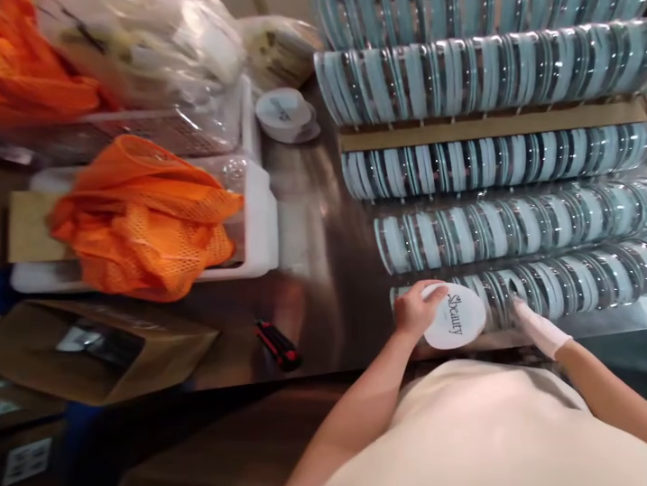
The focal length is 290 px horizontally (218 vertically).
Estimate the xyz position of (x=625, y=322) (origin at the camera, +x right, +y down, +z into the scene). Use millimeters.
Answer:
(626, 224, 412)

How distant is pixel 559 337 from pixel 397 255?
342 millimetres

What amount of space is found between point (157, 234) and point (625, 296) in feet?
2.719

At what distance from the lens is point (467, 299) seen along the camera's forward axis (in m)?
0.449

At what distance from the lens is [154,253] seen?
606 millimetres

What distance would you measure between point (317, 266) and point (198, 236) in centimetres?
30.3

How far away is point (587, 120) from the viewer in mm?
466

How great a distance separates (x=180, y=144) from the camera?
0.704 meters

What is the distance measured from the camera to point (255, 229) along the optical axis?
24.93 inches

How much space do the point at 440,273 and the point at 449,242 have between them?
0.167 meters

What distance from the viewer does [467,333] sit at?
1.442 ft

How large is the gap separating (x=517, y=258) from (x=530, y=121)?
0.383 metres

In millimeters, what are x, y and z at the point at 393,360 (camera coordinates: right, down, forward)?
(93, 227, 400)

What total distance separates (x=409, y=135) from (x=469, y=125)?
12.7 centimetres

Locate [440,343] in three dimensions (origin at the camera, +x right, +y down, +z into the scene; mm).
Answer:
(190, 233, 454)

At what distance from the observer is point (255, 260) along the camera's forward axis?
24.38 inches

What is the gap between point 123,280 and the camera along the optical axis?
1.984 feet

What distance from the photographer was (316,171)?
1.070 m
